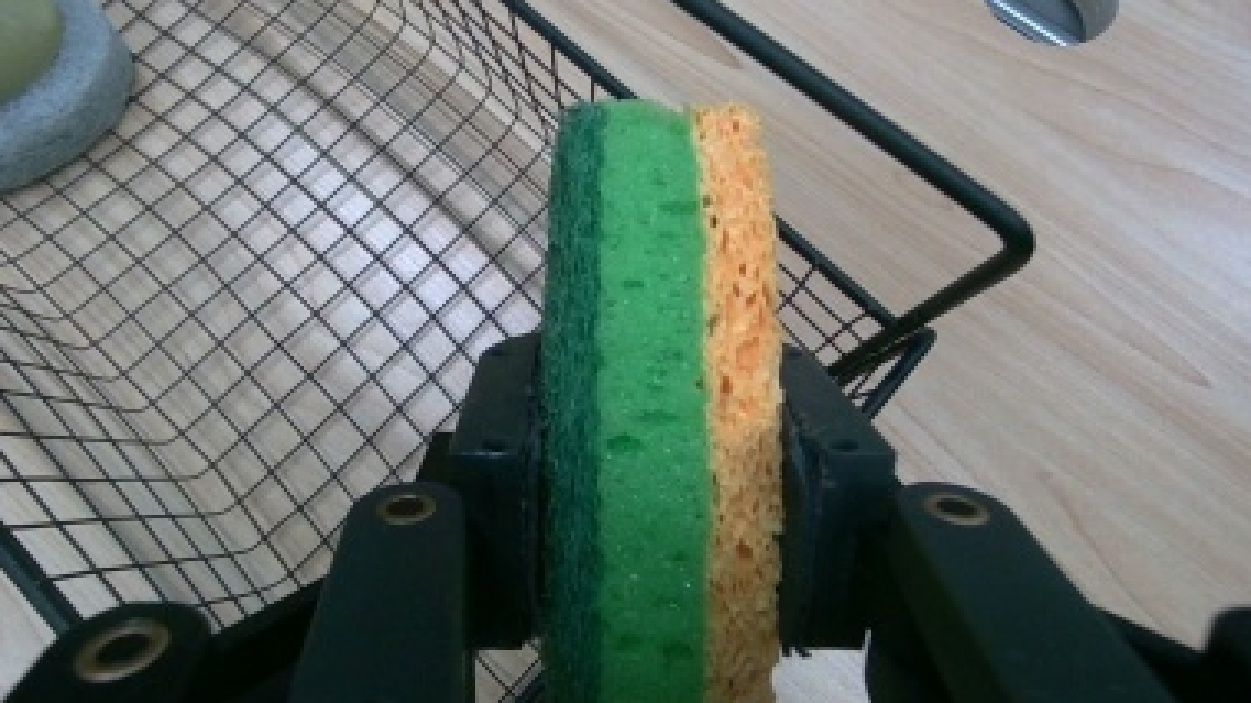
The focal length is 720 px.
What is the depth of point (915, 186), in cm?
23.4
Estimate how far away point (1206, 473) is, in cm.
20.9
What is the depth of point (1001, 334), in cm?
22.0
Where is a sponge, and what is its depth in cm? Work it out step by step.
Position in the image: (661, 331)
Endpoints: (546, 420), (777, 420)
Size in the image = 777 - 546 = 231 px
True size ~ 2.5 cm
Distance = focal length * true size / size in the image = 720 * 2.5 / 231 = 7.8 cm
